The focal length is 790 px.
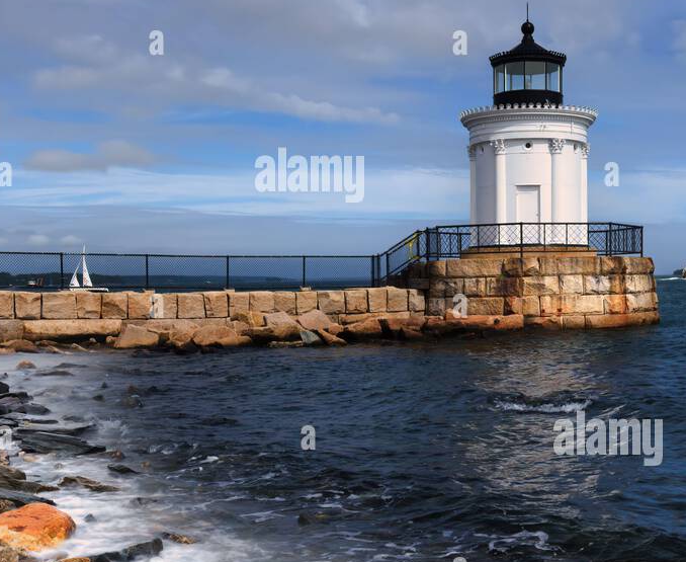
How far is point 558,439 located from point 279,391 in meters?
6.20

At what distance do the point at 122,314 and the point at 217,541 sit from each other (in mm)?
16848

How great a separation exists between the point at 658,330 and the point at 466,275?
8.15 metres

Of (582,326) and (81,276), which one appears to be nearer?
(582,326)

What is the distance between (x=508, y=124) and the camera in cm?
2791

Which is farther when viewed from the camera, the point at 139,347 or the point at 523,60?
the point at 523,60

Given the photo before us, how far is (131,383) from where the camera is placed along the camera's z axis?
1665 centimetres

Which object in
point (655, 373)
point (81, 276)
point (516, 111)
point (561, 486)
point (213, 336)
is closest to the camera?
point (561, 486)

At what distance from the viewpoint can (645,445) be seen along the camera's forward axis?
38.7 feet

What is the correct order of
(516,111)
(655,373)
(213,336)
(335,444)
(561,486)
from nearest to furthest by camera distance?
(561,486) → (335,444) → (655,373) → (213,336) → (516,111)

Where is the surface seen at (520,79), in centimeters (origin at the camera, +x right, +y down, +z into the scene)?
(644, -733, 2839)

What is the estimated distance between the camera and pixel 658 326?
31.5 metres

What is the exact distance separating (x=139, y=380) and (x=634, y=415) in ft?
32.7

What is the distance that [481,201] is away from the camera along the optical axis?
29043mm

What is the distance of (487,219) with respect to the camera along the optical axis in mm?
28945

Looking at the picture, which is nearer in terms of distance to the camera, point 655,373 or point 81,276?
point 655,373

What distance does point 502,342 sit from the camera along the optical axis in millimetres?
24721

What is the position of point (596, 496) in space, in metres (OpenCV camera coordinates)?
(2.83, 2.40, 9.13)

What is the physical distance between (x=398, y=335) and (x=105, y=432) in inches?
603

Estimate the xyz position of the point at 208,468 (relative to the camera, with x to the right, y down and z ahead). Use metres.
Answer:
(-1.71, 2.37, 10.12)

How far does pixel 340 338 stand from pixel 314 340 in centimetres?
106

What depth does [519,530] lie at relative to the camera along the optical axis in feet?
26.1

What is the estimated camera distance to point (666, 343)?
26.0m
